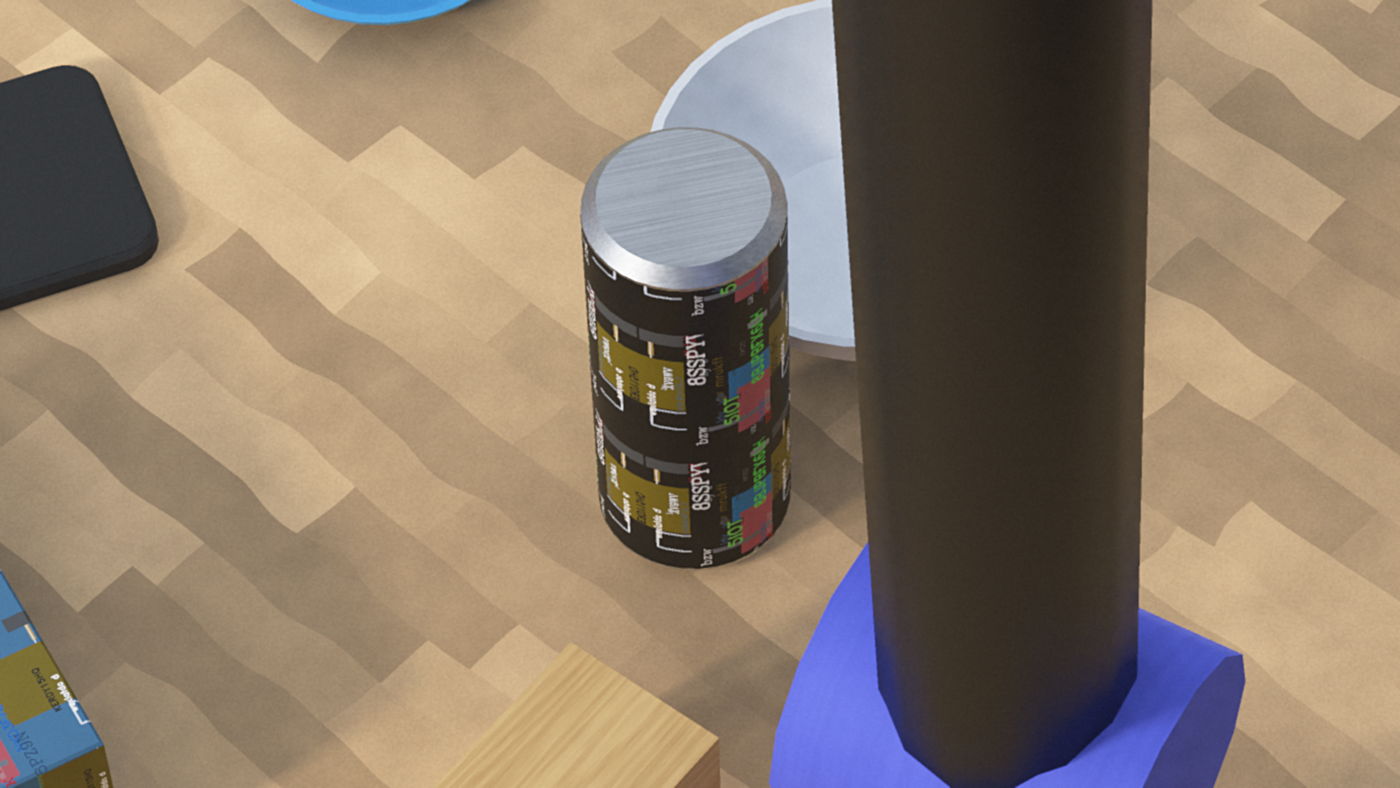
the point at (x=821, y=327) depth value - 1.41 m.
the can at (x=689, y=345) distance to camera - 1.28 m.
the point at (x=271, y=134) z distance from camera - 1.47 m.
distance camera to the point at (x=777, y=498) - 1.36 m.
